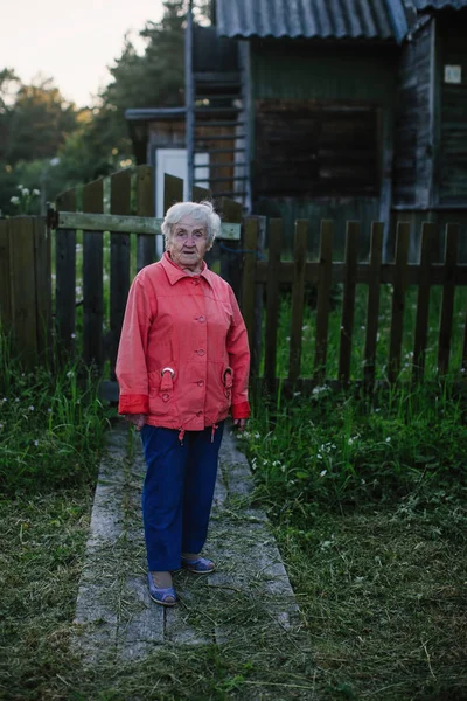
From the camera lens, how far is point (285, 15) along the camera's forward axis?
40.2ft

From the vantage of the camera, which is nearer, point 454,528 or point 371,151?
point 454,528

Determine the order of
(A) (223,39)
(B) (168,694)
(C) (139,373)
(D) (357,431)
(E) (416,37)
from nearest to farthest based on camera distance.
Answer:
1. (B) (168,694)
2. (C) (139,373)
3. (D) (357,431)
4. (E) (416,37)
5. (A) (223,39)

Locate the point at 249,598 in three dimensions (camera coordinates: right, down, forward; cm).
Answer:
(6, 101, 319)

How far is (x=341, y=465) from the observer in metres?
4.48

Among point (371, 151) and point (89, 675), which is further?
point (371, 151)

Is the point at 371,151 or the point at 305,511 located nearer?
the point at 305,511

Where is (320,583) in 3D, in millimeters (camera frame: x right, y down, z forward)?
(376, 1007, 3398)

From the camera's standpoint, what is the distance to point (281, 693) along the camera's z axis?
2551mm

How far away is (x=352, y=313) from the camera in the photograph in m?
5.75

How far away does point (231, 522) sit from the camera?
3.96m

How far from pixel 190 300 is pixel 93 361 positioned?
252 centimetres

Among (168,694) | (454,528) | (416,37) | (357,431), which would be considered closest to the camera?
(168,694)

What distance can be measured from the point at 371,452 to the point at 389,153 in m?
9.37

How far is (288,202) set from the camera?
505 inches

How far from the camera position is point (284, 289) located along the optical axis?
8227 millimetres

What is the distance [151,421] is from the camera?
10.3ft

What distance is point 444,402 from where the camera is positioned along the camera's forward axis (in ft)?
17.0

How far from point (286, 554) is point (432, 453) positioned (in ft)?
4.75

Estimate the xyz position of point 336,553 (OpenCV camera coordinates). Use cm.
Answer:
(49, 96, 372)

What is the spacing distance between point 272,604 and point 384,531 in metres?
1.05

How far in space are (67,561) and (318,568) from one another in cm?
113

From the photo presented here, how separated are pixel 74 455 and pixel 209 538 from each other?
1.20 m
